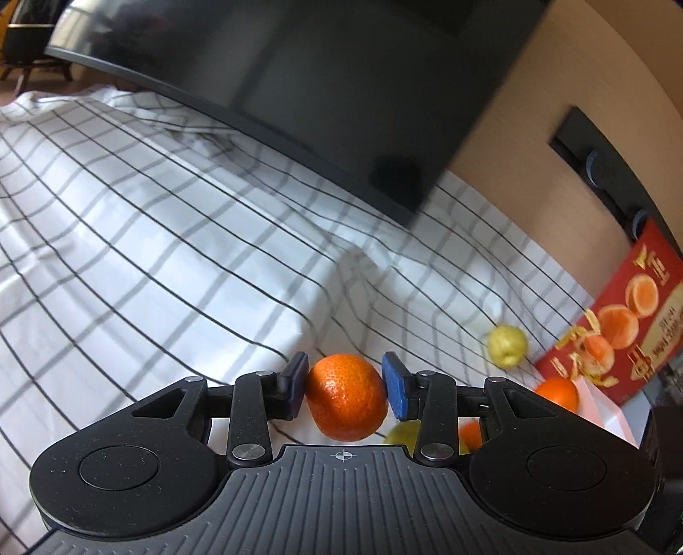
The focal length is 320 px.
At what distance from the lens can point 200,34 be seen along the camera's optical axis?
281 mm

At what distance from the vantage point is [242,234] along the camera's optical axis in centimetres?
26.4

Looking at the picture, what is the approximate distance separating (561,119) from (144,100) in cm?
63.3

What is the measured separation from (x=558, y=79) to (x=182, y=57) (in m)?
0.533

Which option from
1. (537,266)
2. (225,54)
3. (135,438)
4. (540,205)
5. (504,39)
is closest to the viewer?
(135,438)

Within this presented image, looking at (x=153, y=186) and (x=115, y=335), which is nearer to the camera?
(x=115, y=335)

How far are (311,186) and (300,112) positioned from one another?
0.411ft

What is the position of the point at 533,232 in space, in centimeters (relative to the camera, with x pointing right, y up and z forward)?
(31.4, 8.0, 45.2)

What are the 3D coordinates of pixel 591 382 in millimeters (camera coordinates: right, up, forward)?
(418, -170, 395)

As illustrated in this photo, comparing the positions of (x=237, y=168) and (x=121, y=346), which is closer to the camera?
(x=121, y=346)

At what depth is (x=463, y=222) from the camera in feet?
1.538

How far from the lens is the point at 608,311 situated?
1.297 feet

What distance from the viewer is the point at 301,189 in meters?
0.427

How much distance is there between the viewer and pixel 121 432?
2.19 inches

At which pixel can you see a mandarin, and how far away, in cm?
(347, 398), 11.9 cm

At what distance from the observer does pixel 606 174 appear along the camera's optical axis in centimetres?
34.6

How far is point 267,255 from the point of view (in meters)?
0.260

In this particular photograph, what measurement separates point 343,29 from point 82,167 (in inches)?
12.02
